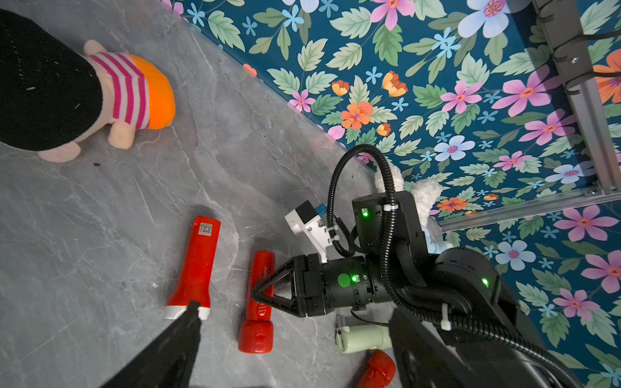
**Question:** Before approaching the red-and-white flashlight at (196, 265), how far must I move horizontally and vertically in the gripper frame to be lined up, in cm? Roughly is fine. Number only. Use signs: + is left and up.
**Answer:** 12, -10

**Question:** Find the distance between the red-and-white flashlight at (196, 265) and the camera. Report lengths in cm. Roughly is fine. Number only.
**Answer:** 26

